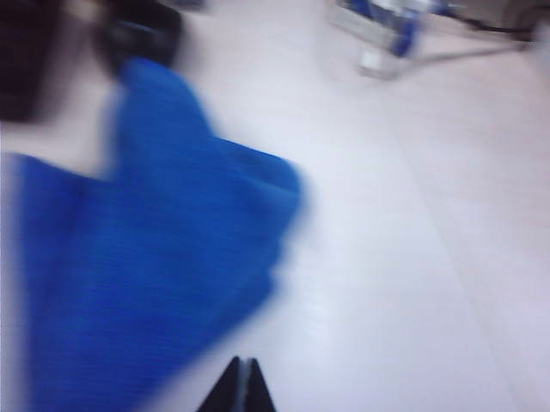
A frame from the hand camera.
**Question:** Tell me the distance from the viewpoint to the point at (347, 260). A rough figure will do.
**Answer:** 25cm.

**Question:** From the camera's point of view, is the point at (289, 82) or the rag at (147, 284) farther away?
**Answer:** The point at (289, 82).

